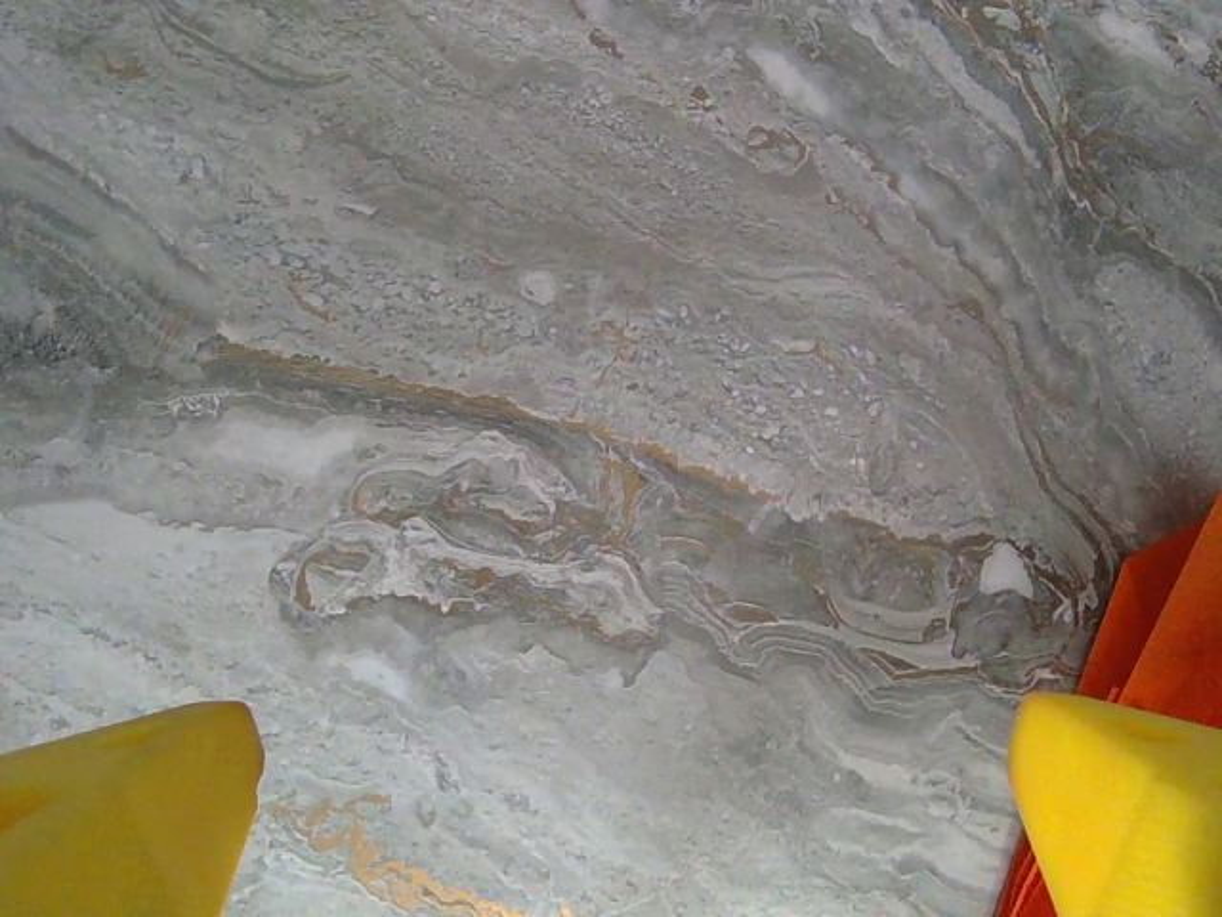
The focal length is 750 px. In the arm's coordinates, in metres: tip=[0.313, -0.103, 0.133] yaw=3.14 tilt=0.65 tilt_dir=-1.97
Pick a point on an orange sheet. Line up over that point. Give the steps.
Orange sheet: pixel (1156, 654)
Spot straight below the gripper: (510, 649)
Offset right in the picture ~ 0.209 m
Offset up in the picture ~ -0.007 m
Picture right, in the arm's axes = (cos(yaw), sin(yaw)) = (cos(3.14), sin(3.14)) = (-1.000, 0.002)
Picture up, in the arm's axes = (-sin(yaw), cos(yaw)) = (-0.002, -1.000)
Move = offset right * picture right + offset up * picture up = 0.209 * (-1.000, 0.002) + (-0.007) * (-0.002, -1.000) = (-0.209, 0.007) m
New position = tip + move = (0.313, -0.103) + (-0.209, 0.007) = (0.104, -0.096) m
Distance to move = sqrt((-0.209)**2 + 0.007**2) = 0.209 m
Already lined up (within 0.02 m)? 0.209 >= 0.02, so no
